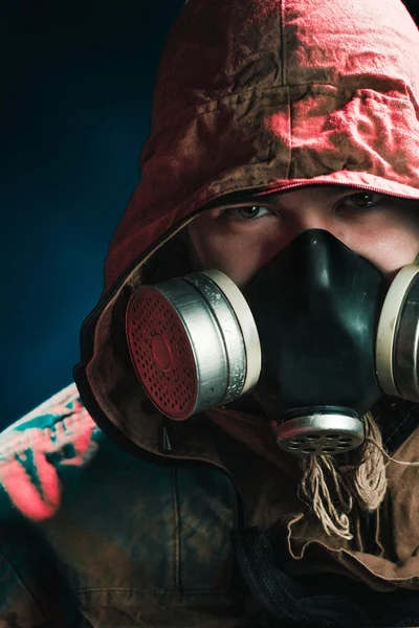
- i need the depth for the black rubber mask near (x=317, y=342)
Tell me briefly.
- About 70.1 centimeters.
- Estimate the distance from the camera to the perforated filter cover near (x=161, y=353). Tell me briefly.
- Around 72.7 centimeters.
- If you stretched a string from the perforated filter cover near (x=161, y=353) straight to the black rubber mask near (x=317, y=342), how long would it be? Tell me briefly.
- Estimated: 9.6 centimeters.
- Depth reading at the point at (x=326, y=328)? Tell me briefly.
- Around 69.9 centimeters.
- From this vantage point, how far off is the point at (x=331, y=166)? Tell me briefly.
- Approximately 68.2 centimeters.
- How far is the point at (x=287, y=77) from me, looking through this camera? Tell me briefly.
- About 69.6 centimeters from the camera.
